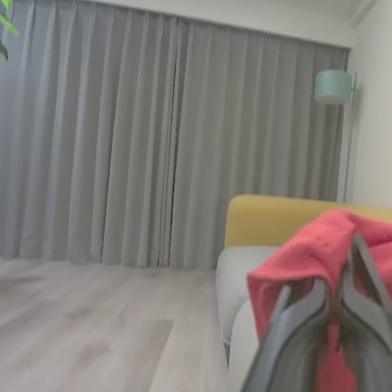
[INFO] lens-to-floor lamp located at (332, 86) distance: 2.94 metres
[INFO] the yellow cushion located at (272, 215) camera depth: 2.72 metres
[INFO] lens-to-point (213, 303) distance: 2.55 metres
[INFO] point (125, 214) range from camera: 3.60 metres
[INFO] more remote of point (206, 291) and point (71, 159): point (71, 159)
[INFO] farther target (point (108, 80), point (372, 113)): point (108, 80)
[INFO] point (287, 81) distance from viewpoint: 3.53 metres
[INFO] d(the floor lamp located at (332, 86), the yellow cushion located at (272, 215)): 1.10 metres
